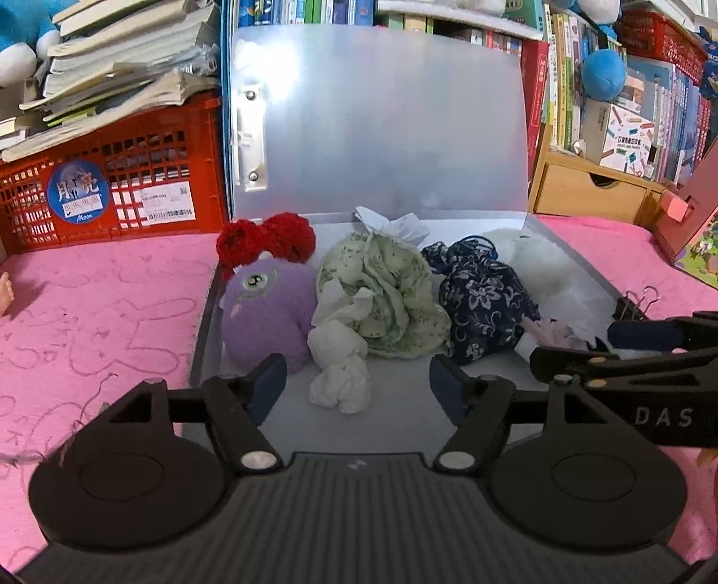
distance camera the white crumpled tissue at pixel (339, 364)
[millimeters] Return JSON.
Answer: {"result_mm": 170}
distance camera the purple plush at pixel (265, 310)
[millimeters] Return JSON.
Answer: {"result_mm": 181}
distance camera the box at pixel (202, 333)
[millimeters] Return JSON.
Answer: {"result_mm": 167}
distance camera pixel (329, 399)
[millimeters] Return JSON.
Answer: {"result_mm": 161}
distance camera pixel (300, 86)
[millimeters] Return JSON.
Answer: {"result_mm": 265}
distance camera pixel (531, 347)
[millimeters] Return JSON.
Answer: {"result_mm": 181}
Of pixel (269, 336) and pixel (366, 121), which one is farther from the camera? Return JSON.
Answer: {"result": "pixel (366, 121)"}
